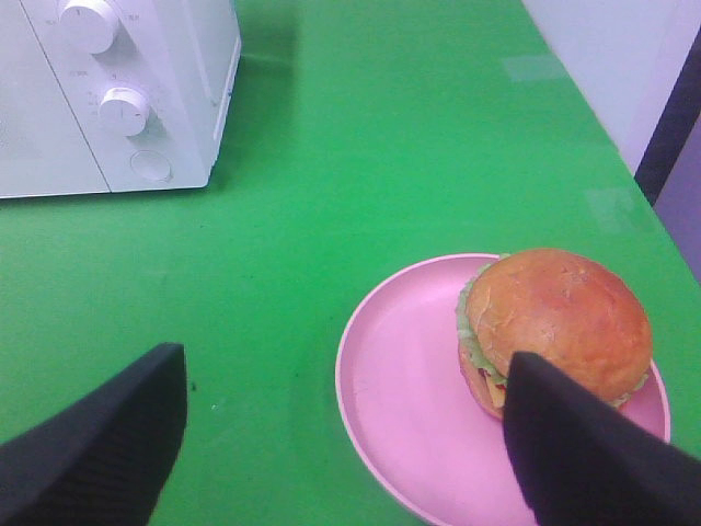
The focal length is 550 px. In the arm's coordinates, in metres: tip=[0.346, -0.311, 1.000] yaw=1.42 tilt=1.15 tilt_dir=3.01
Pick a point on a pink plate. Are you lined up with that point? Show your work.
Pink plate: at (404, 396)
Going straight down, the gripper lands: below the image
Error right in the image ≈ 0.033 m
Error up in the image ≈ 0.134 m
Image right, in the arm's axes = (cos(yaw), sin(yaw)) = (cos(1.42), sin(1.42)) = (0.150, 0.989)
Image up, in the arm's axes = (-sin(yaw), cos(yaw)) = (-0.989, 0.150)
Move = error right * image right + error up * image up = 0.033 * (0.150, 0.989) + 0.134 * (-0.989, 0.150) = (-0.128, 0.053) m
New position = tip + move = (0.346, -0.311) + (-0.128, 0.053) = (0.218, -0.258) m
Distance to move = sqrt((-0.128)^2 + 0.053^2) = 0.139 m
Lined up (within 0.02 m)? 0.139 >= 0.02, so no
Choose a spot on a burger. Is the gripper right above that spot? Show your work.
Burger: at (554, 312)
Going straight down, the gripper lands: below the image
Error right in the image ≈ 0.114 m
Error up in the image ≈ 0.129 m
Image right, in the arm's axes = (cos(yaw), sin(yaw)) = (cos(1.42), sin(1.42)) = (0.150, 0.989)
Image up, in the arm's axes = (-sin(yaw), cos(yaw)) = (-0.989, 0.150)
Move = error right * image right + error up * image up = 0.114 * (0.150, 0.989) + 0.129 * (-0.989, 0.150) = (-0.110, 0.132) m
New position = tip + move = (0.346, -0.311) + (-0.110, 0.132) = (0.236, -0.179) m
Distance to move = sqrt((-0.110)^2 + 0.132^2) = 0.172 m
Lined up (within 0.02 m)? 0.172 >= 0.02, so no
